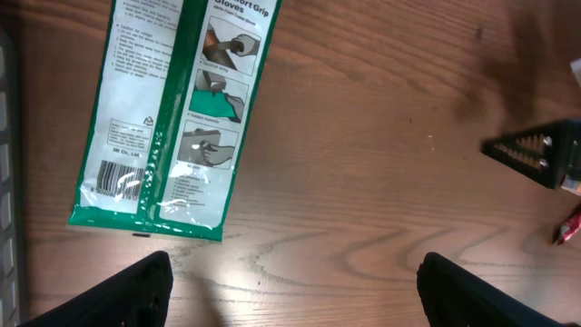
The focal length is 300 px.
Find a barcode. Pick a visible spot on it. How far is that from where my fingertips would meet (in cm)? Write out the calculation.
Where the fingertips would meet: at (290, 268), depth ~ 9.5 cm
Barcode: at (120, 177), depth ~ 26.6 cm
Ahead = object depth - fingertip depth = 26.6 - 9.5 = 17.1 cm
Right of the fingertips ~ -15.6 cm
Down from the fingertips ~ -2.2 cm
Total distance = sqrt(ahead**2 + right**2 + down**2) = sqrt(17.1**2 + (-15.6)**2 + (-2.2)**2) = 23.3 cm
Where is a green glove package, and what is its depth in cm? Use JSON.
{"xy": [182, 68], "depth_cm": 26.3}
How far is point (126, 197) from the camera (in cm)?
27.1
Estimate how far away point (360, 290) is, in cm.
39.4
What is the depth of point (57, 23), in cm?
24.3
